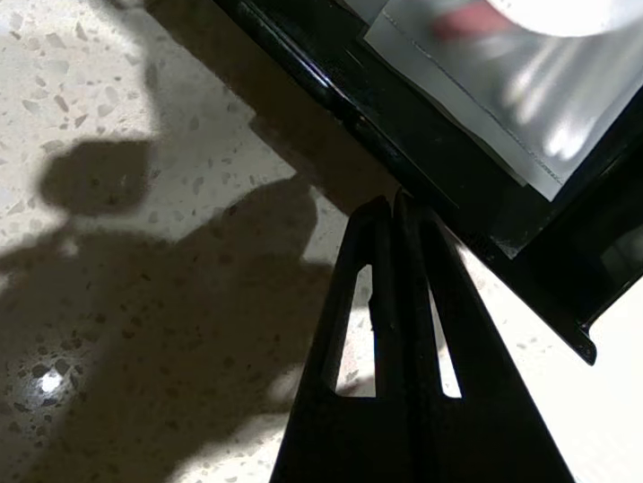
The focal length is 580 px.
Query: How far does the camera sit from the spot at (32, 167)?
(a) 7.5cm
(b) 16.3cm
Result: (b) 16.3cm
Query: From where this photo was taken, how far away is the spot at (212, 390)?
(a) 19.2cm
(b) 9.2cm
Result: (a) 19.2cm
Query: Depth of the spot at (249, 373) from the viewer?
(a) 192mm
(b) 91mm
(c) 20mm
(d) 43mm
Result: (a) 192mm
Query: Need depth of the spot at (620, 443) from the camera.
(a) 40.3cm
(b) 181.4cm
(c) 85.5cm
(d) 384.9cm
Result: (a) 40.3cm
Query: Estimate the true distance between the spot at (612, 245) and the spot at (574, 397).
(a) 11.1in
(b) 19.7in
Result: (a) 11.1in
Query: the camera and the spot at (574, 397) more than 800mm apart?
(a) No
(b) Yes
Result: (a) No
